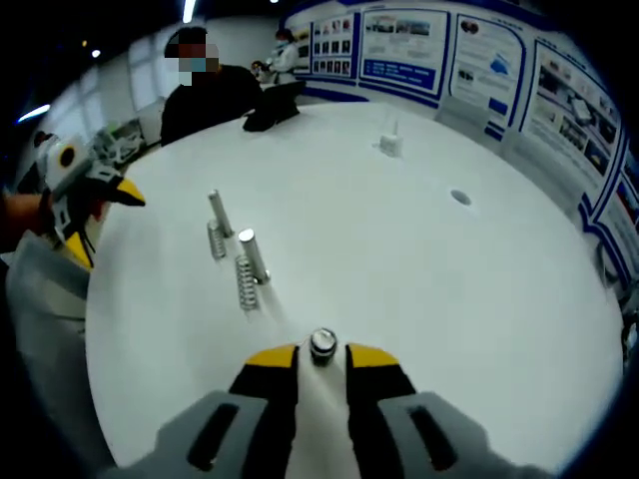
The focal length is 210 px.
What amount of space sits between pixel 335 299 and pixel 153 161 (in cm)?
61.2

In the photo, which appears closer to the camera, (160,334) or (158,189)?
(160,334)

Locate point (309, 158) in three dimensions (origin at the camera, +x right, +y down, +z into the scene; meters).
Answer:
(-0.025, -0.158, 0.352)

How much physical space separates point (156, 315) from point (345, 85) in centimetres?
323.5

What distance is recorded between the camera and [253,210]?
252 mm

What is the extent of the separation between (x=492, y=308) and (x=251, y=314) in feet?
0.795

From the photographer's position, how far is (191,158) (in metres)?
0.383

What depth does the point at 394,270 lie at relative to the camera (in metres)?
0.196

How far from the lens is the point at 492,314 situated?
159mm

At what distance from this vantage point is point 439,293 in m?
0.179

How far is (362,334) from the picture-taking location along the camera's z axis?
0.154m

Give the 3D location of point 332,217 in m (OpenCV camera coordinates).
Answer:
(0.012, -0.035, 0.246)

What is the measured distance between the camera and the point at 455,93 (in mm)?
1254

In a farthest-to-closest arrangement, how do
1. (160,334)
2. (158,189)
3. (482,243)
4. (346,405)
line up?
(158,189)
(482,243)
(160,334)
(346,405)

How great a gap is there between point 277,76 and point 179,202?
2325mm

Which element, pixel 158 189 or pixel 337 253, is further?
pixel 158 189

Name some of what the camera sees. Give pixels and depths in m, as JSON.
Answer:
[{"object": "person", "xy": [215, 95], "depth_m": 0.537}]

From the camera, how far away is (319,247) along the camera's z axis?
21.3cm
